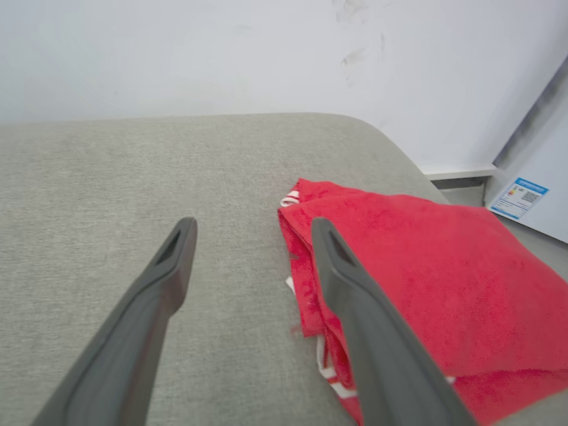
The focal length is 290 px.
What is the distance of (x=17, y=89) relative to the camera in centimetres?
42.6

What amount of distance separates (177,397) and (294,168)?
222 millimetres

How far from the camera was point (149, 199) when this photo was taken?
0.240 m

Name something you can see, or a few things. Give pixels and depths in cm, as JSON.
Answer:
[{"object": "garment", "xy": [440, 278], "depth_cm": 20.0}]

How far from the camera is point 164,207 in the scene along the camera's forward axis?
235mm

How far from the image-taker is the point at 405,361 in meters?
0.066

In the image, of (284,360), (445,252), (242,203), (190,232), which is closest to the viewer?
(190,232)

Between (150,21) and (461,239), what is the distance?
505 millimetres

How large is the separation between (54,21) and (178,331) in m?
0.508

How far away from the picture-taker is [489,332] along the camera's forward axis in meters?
0.180

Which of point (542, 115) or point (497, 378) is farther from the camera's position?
point (542, 115)

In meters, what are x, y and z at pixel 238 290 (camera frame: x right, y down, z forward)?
(-0.031, 0.053, 0.196)

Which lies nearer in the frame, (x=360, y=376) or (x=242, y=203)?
(x=360, y=376)

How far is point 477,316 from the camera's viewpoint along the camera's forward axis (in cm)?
18.5

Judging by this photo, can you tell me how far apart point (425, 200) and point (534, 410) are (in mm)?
152

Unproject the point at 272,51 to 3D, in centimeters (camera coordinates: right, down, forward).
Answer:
(-2.1, -28.5, 50.2)

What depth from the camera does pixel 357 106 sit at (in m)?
0.620

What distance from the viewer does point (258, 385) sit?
0.528 ft
